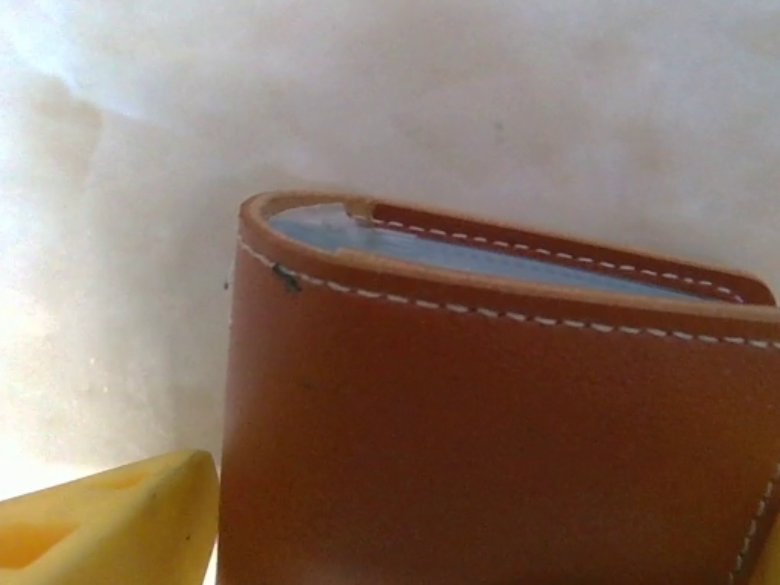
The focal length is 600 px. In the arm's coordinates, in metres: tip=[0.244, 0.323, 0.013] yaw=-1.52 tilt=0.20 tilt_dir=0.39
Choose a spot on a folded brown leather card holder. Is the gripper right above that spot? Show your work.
Folded brown leather card holder: pixel (510, 383)
Where the gripper would land: (468, 478)
Gap right in the image ~ 0.005 m
Gap up in the image ~ 0.029 m
Image right, in the arm's axes = (cos(yaw), sin(yaw)) = (cos(-1.52), sin(-1.52)) = (0.051, -0.999)
Image up, in the arm's axes = (-sin(yaw), cos(yaw)) = (0.999, 0.051)
Move = gap right * image right + gap up * image up = 0.005 * (0.051, -0.999) + 0.029 * (0.999, 0.051) = (0.029, -0.004) m
Target = tip + move = (0.244, 0.323) + (0.029, -0.004) = (0.273, 0.319) m
Length of the move = sqrt(0.029**2 + (-0.004)**2) = 0.029 m
Lined up (within 0.02 m)? 0.029 >= 0.02, so no
